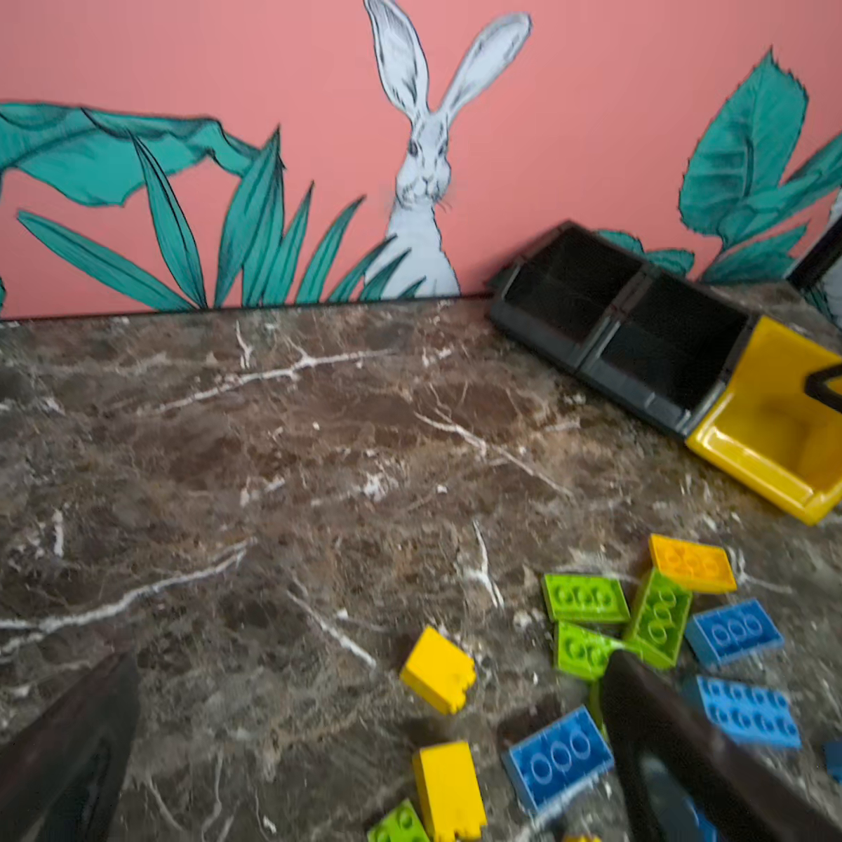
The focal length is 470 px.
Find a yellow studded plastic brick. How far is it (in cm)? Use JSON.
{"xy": [441, 671], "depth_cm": 32.3}
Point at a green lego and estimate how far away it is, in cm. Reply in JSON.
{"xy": [582, 598], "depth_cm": 39.1}
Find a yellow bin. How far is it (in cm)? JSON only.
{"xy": [778, 440], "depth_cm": 52.1}
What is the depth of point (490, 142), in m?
0.526
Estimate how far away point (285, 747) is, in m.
0.315
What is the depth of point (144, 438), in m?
0.449
